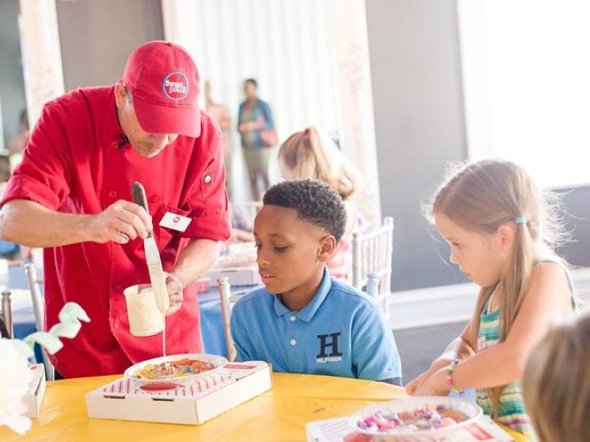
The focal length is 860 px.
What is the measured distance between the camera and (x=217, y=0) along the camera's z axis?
16.7 ft

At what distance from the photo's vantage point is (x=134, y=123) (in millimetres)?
1955

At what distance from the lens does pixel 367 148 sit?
17.0ft

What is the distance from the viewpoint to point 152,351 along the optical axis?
2.07 meters

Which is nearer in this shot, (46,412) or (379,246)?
(46,412)

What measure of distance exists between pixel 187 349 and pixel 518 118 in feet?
13.1

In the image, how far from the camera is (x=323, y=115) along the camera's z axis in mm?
5289

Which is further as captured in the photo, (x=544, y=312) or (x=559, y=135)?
(x=559, y=135)

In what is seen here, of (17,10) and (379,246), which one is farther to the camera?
(17,10)

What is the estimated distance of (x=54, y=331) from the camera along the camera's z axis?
45.4 inches

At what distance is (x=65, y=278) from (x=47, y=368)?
537 mm

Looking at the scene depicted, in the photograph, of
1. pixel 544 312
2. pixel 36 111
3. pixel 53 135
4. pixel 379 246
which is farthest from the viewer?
pixel 36 111

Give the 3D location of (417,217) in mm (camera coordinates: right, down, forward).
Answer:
(768, -25, 5350)

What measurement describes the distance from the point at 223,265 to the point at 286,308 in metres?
1.25

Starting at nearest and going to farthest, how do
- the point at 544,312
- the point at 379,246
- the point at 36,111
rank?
the point at 544,312 → the point at 379,246 → the point at 36,111

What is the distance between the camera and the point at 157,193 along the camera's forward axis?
208 cm

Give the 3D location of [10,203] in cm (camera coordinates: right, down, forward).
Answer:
(-66, -4, 199)

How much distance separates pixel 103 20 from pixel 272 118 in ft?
3.73

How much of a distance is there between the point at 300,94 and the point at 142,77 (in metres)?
3.39

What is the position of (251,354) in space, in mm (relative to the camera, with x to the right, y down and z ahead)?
(-100, 310, 1982)

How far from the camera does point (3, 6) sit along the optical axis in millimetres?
4866

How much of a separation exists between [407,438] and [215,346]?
1604mm

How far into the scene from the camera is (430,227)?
536cm
